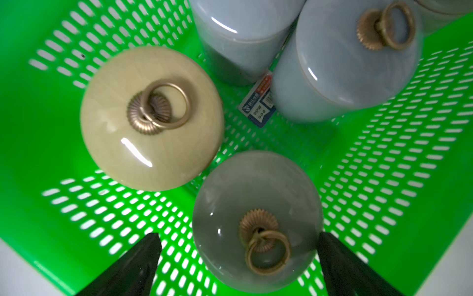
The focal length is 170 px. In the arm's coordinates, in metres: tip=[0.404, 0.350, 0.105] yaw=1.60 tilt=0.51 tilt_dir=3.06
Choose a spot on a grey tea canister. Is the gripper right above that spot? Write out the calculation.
Grey tea canister: at (256, 202)
Going straight down, the gripper lands at: (238, 241)
Offset right in the image: about 0.010 m
Offset up in the image: about 0.022 m
Image right, in the arm's axes = (cos(yaw), sin(yaw)) = (cos(1.60), sin(1.60)) = (-0.029, 1.000)
Image up, in the arm's axes = (-sin(yaw), cos(yaw)) = (-1.000, -0.029)
Move = offset right * image right + offset up * image up = 0.010 * (-0.029, 1.000) + 0.022 * (-1.000, -0.029) = (-0.022, 0.009) m
Target = tip + move = (0.404, 0.350) + (-0.022, 0.009) = (0.382, 0.359) m
Distance to move = sqrt((-0.022)^2 + 0.009^2) = 0.024 m
Lined up (within 0.02 m)? 0.024 >= 0.02, so no
